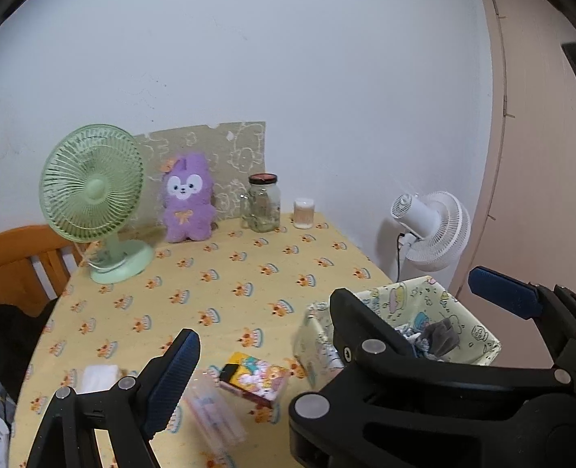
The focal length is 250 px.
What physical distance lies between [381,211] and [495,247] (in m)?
0.641

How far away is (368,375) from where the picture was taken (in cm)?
5.8

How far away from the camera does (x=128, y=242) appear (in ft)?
1.771

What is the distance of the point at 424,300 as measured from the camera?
0.306 meters

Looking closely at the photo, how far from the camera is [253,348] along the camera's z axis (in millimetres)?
312

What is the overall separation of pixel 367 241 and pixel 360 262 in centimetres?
42.4

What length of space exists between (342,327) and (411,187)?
0.934 meters

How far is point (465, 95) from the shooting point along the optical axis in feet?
2.460

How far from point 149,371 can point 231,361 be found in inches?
8.70

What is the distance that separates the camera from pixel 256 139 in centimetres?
64.7

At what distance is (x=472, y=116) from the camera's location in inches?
31.68

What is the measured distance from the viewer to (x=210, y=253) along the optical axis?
0.538m

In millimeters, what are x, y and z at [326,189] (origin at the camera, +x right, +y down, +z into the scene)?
(121, -140, 774)

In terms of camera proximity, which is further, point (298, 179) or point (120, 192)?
point (298, 179)

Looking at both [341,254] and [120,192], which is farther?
[341,254]

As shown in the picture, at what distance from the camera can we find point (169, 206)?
1.844 ft

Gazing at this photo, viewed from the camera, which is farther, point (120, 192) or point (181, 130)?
point (181, 130)

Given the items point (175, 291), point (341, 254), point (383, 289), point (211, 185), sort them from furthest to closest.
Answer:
1. point (211, 185)
2. point (341, 254)
3. point (175, 291)
4. point (383, 289)

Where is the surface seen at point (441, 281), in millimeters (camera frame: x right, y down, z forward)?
(834, 233, 1158)

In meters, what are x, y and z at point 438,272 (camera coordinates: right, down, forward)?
(0.780, 0.177, 1.117)

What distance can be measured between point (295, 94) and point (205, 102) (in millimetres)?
242

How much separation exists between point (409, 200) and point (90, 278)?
878 millimetres

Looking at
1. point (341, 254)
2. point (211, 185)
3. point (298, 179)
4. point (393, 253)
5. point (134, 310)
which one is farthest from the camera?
point (393, 253)
